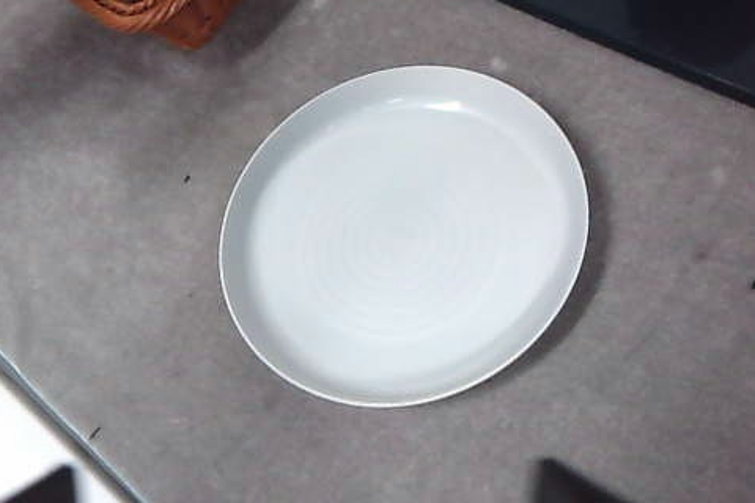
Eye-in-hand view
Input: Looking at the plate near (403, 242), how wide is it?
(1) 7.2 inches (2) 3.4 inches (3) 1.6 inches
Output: (1)
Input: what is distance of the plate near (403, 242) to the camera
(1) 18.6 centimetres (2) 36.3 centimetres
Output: (2)
